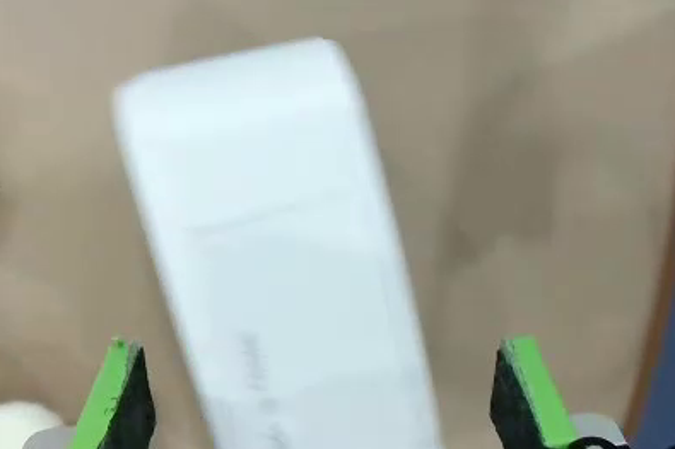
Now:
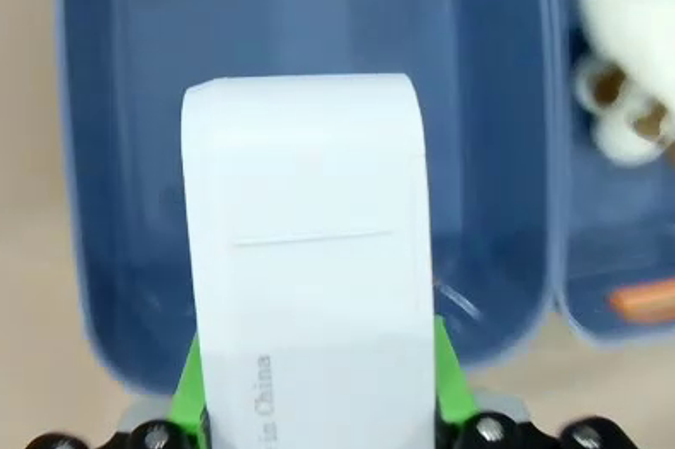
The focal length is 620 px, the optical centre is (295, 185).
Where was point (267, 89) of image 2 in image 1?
moved
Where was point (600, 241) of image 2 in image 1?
out of view
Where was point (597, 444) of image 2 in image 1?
on the gripper
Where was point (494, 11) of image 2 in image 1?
out of view
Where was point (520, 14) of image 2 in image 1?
out of view
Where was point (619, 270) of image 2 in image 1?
out of view
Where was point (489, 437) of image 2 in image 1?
on the gripper
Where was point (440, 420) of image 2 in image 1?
on the gripper
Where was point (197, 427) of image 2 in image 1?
on the gripper
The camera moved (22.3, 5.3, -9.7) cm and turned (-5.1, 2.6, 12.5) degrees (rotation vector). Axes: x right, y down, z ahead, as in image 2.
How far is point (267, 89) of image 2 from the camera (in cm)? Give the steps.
In image 1: it moved, so can't triangulate
Depth by eye ≈ 11.7 cm
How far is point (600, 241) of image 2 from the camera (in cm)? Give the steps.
In image 1: out of view, so can't triangulate
Depth by eye ≈ 35.4 cm
